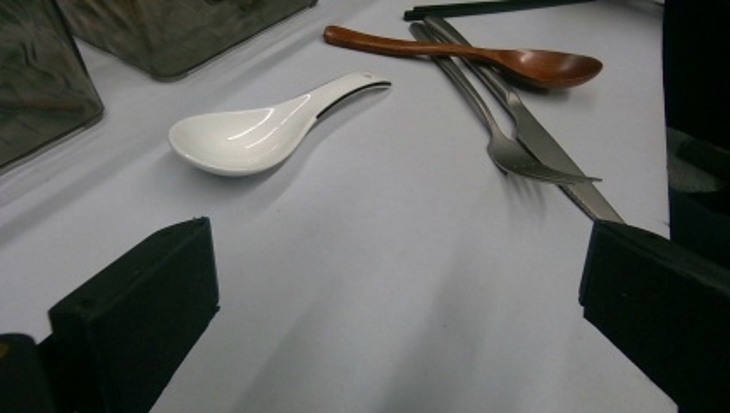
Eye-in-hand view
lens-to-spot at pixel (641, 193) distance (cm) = 20.3
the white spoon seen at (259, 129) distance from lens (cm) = 17.6
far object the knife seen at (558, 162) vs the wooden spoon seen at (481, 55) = wooden spoon
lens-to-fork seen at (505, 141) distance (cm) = 21.0
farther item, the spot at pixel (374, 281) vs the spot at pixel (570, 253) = spot at pixel (570, 253)
